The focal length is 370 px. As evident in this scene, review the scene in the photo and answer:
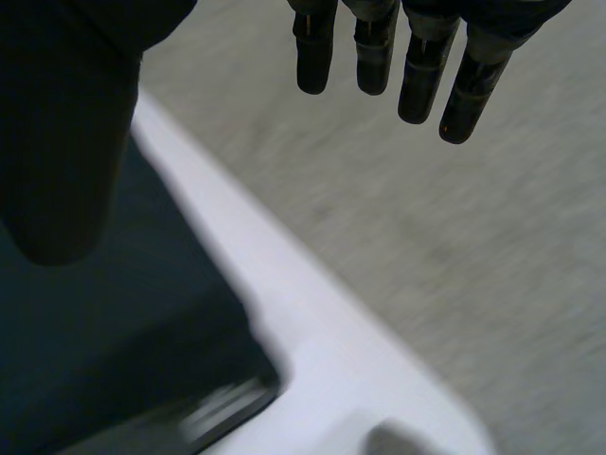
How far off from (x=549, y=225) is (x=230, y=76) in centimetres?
56.5

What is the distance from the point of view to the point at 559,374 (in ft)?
1.82

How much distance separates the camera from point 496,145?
0.54m

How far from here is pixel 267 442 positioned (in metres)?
0.30

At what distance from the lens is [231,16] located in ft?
2.12

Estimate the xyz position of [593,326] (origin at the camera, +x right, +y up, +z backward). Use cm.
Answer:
(42.2, -14.7, -53.1)

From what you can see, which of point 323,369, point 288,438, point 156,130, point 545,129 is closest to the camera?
point 288,438

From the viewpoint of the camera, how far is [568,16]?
48.8 centimetres

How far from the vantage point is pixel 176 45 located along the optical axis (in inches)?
27.14

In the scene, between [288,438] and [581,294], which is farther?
[581,294]

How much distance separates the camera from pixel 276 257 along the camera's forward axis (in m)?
0.57

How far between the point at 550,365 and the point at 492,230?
0.728 ft

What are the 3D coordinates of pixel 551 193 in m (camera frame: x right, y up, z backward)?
(0.357, 0.043, -0.524)

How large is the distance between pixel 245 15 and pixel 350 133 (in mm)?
276

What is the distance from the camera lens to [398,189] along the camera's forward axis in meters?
0.59

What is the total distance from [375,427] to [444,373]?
265mm

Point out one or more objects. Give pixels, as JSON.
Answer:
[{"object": "shorts", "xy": [115, 360]}]

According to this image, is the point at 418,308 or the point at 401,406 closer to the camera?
the point at 401,406
